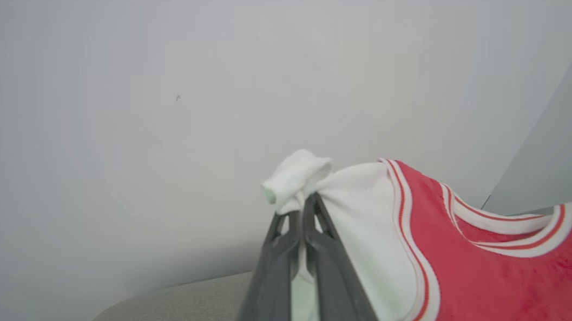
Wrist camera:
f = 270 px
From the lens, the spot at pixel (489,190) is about 63.9 centimeters away.
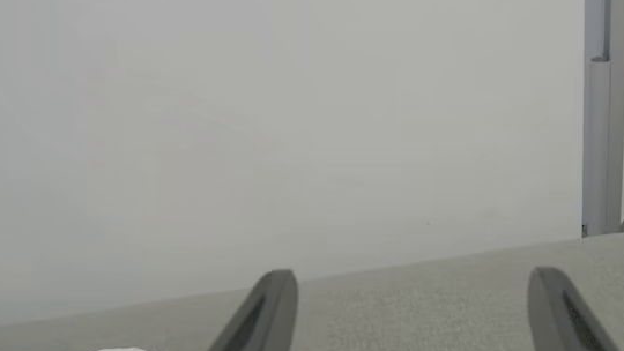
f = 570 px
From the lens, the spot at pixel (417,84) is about 54.1 centimeters away.
